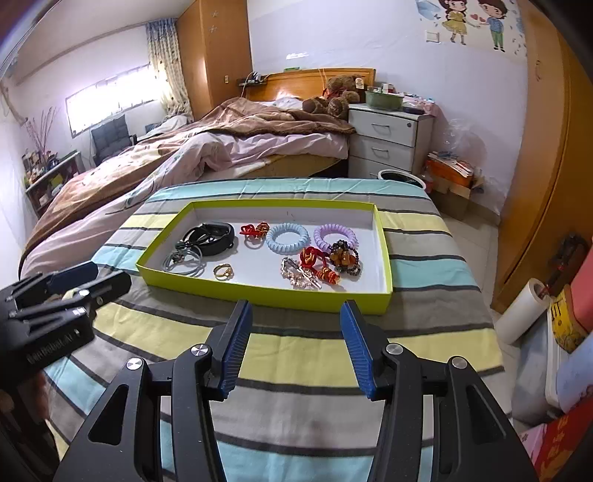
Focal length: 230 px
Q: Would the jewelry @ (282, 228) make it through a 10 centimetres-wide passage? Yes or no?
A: Yes
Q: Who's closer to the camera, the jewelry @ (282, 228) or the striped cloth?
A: The striped cloth
